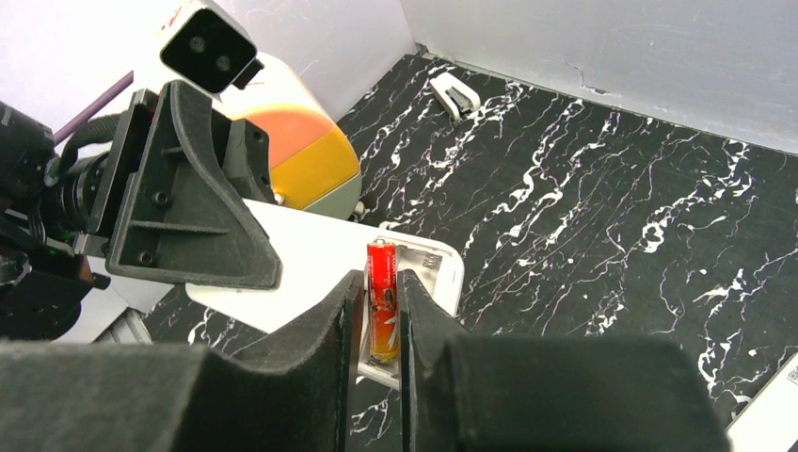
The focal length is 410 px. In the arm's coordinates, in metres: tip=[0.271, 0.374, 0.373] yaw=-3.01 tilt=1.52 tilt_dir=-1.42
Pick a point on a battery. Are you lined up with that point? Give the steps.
Battery: at (380, 250)
Spot straight below the gripper: (378, 278)
Gap right in the picture ~ 0.005 m
Gap up in the picture ~ 0.002 m
Picture right, in the arm's axes = (cos(yaw), sin(yaw)) = (cos(-3.01), sin(-3.01)) = (-0.991, -0.131)
Picture up, in the arm's axes = (-sin(yaw), cos(yaw)) = (0.131, -0.991)
Move = gap right * picture right + gap up * picture up = 0.005 * (-0.991, -0.131) + 0.002 * (0.131, -0.991) = (-0.005, -0.003) m
Target = tip + move = (0.271, 0.374) + (-0.005, -0.003) = (0.266, 0.371) m
Distance to move = sqrt((-0.005)**2 + (-0.003)**2) = 0.006 m
Lined up (within 0.02 m)? 0.006 < 0.02, so yes
